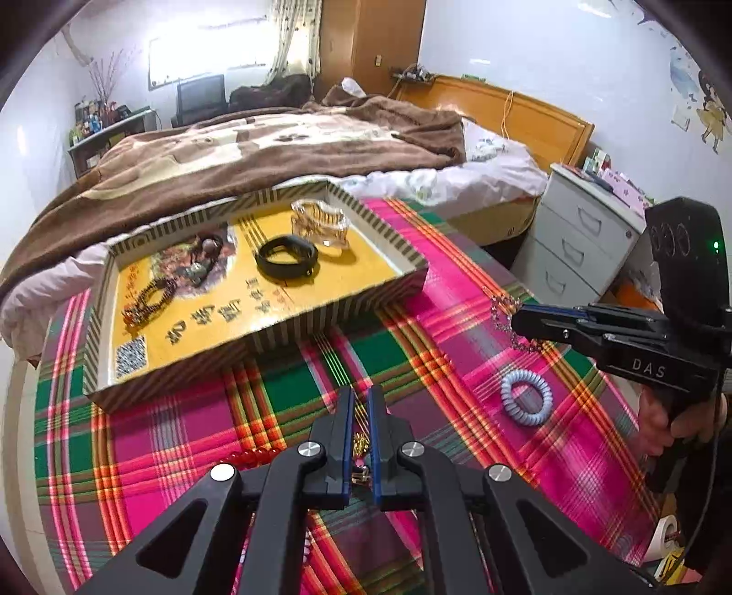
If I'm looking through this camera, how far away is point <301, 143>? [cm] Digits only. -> 79.3
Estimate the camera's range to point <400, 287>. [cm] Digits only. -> 25.3
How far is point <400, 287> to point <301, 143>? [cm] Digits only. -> 81.5
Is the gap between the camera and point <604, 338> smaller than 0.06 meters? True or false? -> false
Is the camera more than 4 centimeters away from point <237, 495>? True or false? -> true
